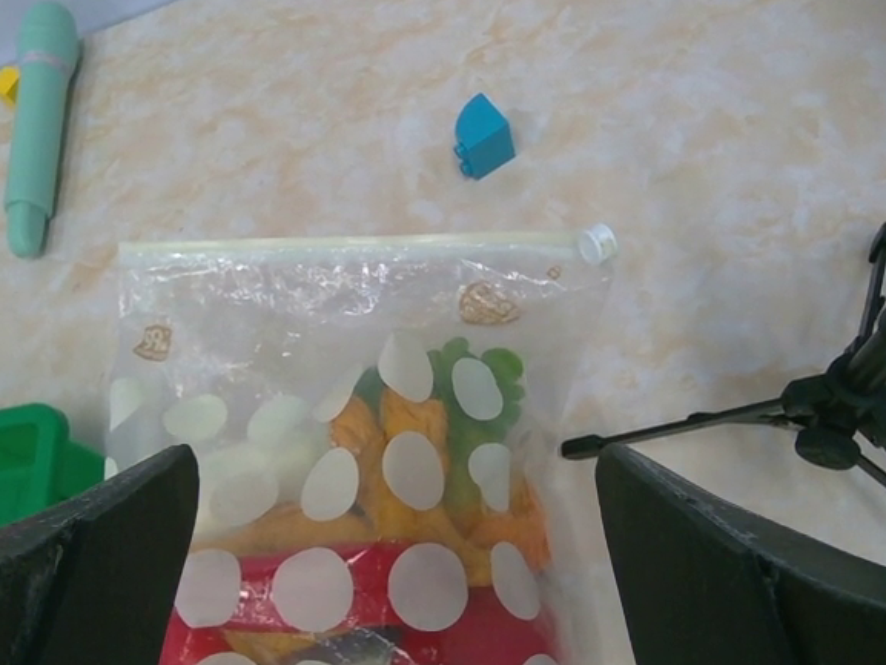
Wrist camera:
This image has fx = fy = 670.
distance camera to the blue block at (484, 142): 39.0 cm.
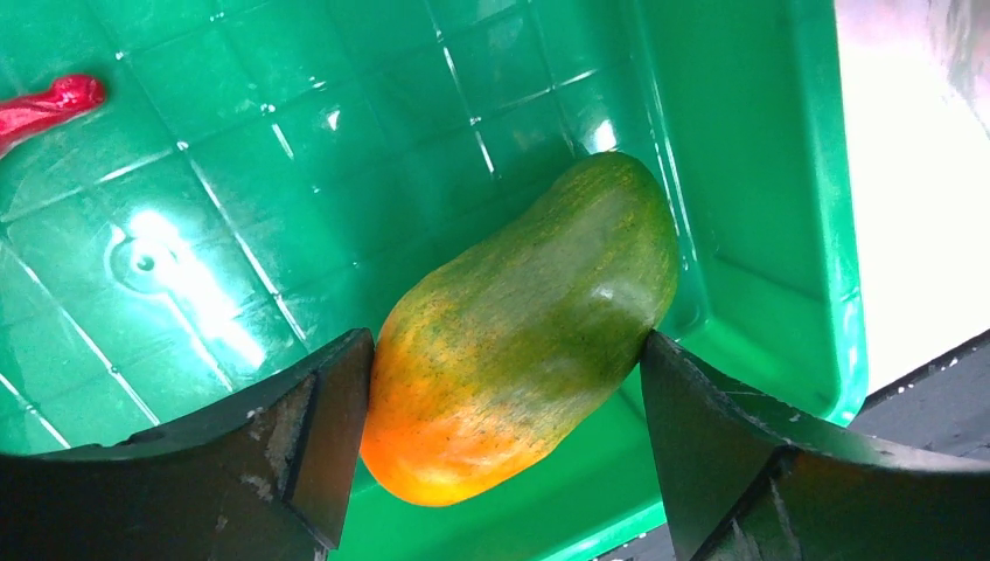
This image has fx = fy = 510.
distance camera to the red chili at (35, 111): 12.6 cm.
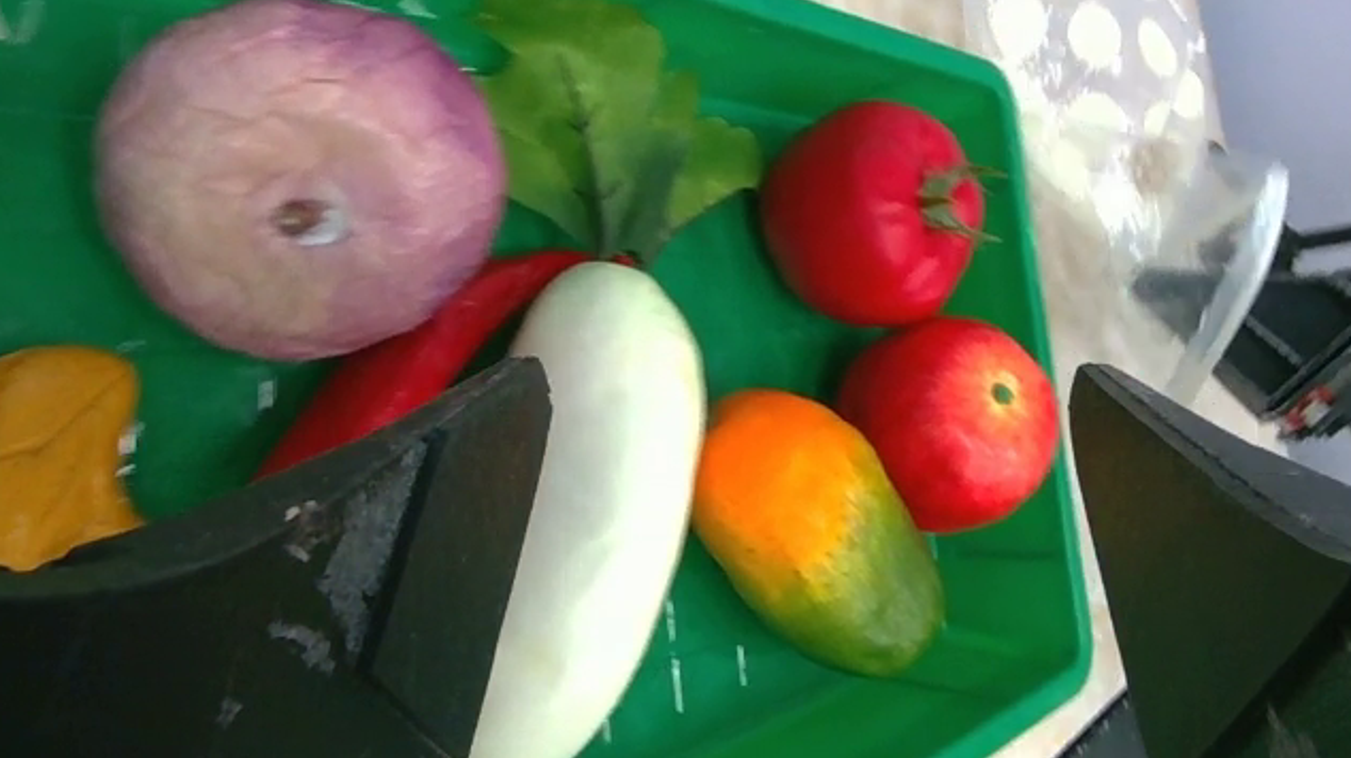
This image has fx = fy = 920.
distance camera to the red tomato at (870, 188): 29.6 cm.
